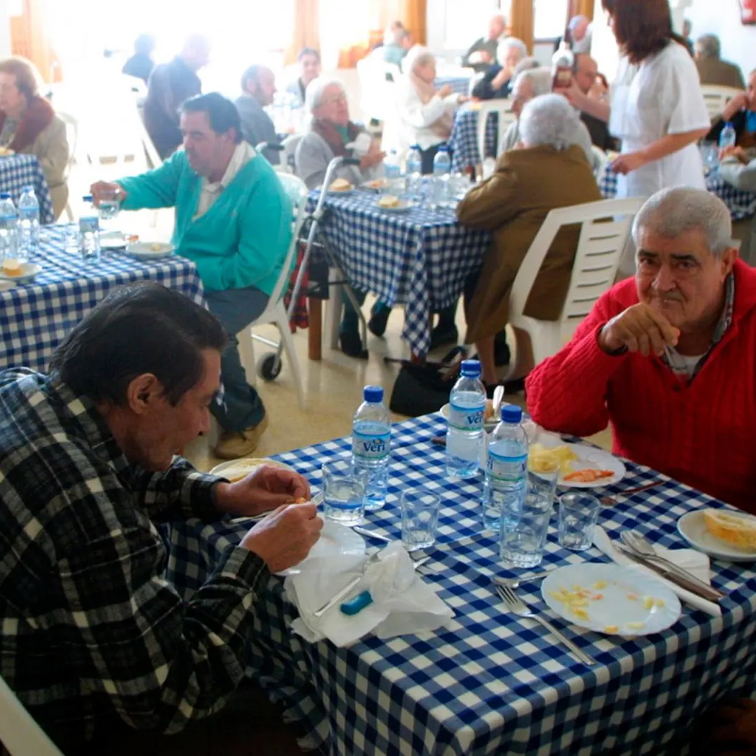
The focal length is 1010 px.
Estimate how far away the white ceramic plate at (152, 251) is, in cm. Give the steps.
Edges: (125, 250), (173, 250)
True size ≈ 15.4 cm
Size in the image = 173 − 125 = 48 px
Distance = focal length × true size / size in the image = 1010 × 15.4 / 48 = 324.0 cm
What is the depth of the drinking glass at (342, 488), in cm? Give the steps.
Edges: (346, 459), (346, 525)
True size ≈ 10.6 cm
Size in the image = 525 − 459 = 66 px
Distance = focal length × true size / size in the image = 1010 × 10.6 / 66 = 162.2 cm
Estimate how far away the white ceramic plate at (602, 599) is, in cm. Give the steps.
Edges: (541, 583), (680, 615)
True size ≈ 18.8 cm
Size in the image = √((680 − 541)² + (615 − 583)²) = 143 px
Distance = focal length × true size / size in the image = 1010 × 18.8 / 143 = 132.8 cm
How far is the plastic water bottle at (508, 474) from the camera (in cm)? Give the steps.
Edges: (510, 403), (498, 530)
True size ≈ 19.8 cm
Size in the image = √((510 − 498)² + (530 − 403)²) = 128 px
Distance = focal length × true size / size in the image = 1010 × 19.8 / 128 = 156.2 cm
